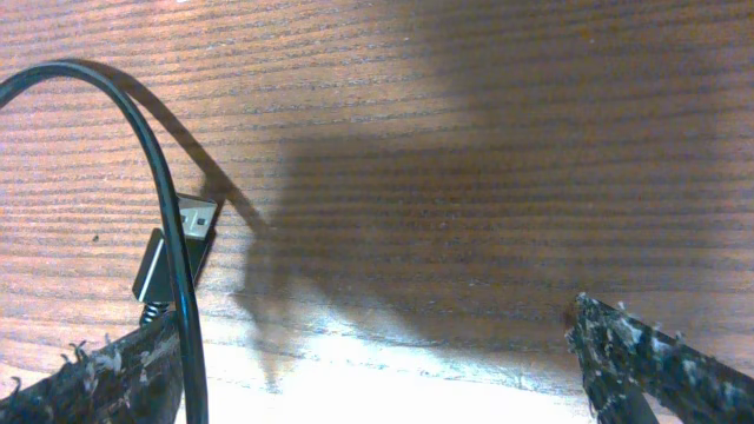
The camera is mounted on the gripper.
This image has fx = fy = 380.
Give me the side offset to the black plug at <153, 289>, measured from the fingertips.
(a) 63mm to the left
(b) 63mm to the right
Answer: (a)
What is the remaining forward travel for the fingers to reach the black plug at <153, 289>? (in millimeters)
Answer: 17mm
